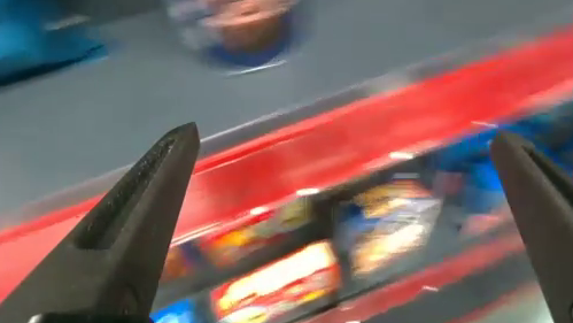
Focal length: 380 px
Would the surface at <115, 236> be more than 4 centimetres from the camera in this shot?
Yes.
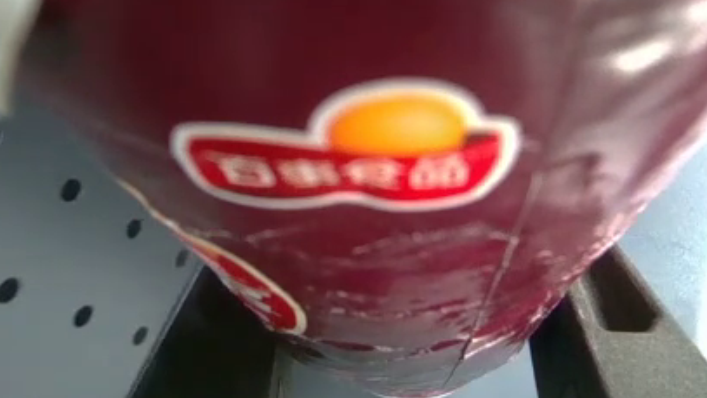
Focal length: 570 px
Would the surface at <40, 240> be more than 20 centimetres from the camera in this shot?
No.
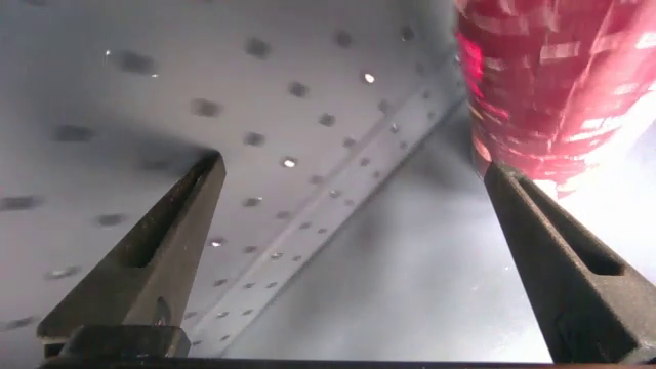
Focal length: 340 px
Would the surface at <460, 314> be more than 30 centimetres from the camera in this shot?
No.
